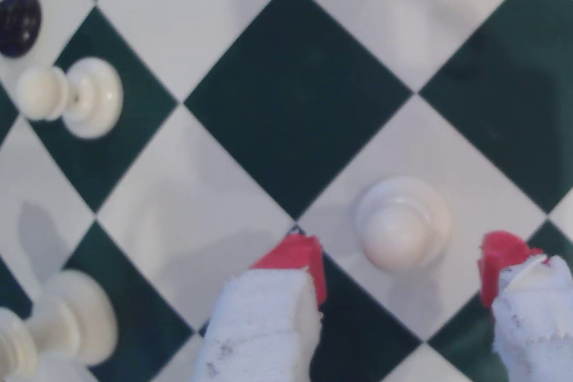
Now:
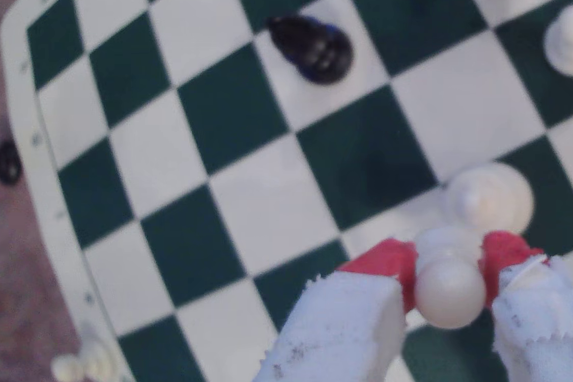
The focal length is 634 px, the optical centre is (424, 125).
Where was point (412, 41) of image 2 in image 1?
out of view
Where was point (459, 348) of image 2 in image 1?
out of view
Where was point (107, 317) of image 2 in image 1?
out of view
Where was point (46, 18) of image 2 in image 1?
out of view
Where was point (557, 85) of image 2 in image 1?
[87, 156]
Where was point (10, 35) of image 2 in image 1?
out of view
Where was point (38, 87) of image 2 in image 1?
out of view
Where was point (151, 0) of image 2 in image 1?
out of view
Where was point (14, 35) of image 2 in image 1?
out of view
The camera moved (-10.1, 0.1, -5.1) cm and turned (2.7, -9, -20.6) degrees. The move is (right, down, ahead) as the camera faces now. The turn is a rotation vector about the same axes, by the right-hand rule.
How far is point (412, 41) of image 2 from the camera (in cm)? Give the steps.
In image 1: out of view, so can't triangulate
Depth ≈ 20.4 cm
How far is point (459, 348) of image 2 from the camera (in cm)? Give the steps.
In image 1: out of view, so can't triangulate
Depth ≈ 18.9 cm
